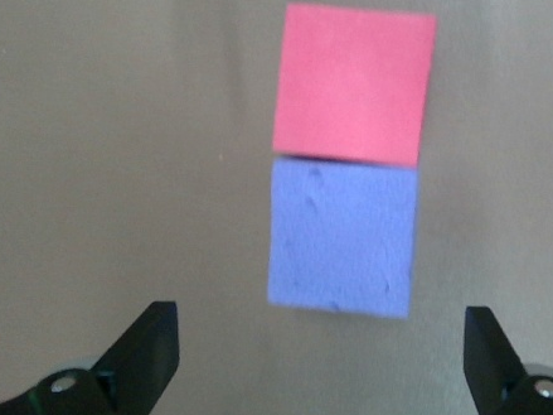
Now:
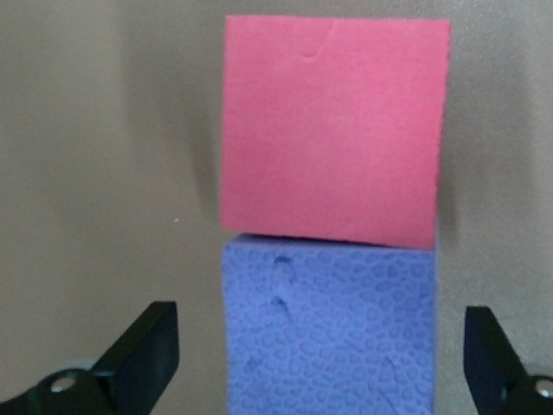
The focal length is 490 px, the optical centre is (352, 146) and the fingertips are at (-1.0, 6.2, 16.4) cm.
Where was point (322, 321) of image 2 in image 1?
[339, 215]
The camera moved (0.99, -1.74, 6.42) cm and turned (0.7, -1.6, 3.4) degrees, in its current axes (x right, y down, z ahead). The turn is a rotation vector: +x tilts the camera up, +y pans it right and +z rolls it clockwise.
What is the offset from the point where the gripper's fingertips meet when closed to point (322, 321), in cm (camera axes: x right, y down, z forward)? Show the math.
Match in image 1: (339, 215)
Lens distortion: small
Corrected for the turn = (339, 215) rotated by (-0.7, 1.6, -3.4) degrees = (357, 221)
Parallax in y = 221 − 321 = -100 px
Pixels from centre = 221 − 146 = 75 px
Depth = (focal length × move down − pixels from centre × move ahead) ÷ parallax = (490 × (-1.74) − 75 × 6.42) ÷ (-100) = (-852.6 − 481.5) ÷ (-100) = -1334.1 ÷ (-100) = 13.3 cm
Right of the camera = (x − centre x) × depth ÷ focal length = (322 − 352) × 13.3 ÷ 490 = -0.8 cm
Down from the camera = (y − centre y) × depth ÷ focal length = (321 − 146) × 13.3 ÷ 490 = 4.8 cm
Offset = (right, down, depth) − fingertips = (-0.8, 4.8, 13.3) − (-1.0, 6.2, 16.4) = (0.2, -1.4, -3.1) cm
Would closing now pinch that exact spot? maybe
